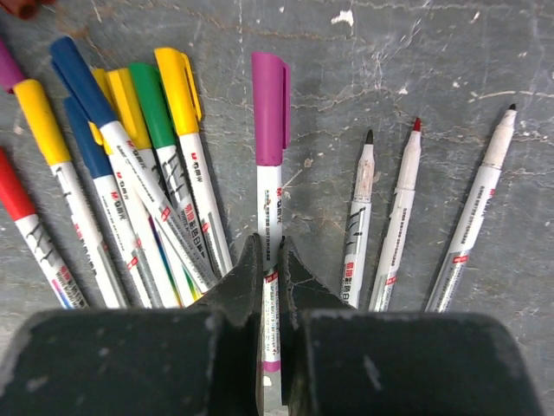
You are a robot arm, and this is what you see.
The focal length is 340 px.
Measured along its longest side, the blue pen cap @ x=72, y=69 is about 4.2 centimetres.
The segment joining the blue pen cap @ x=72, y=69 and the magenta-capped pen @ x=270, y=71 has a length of 9.6 centimetres.
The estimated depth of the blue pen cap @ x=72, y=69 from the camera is 15.0 centimetres.
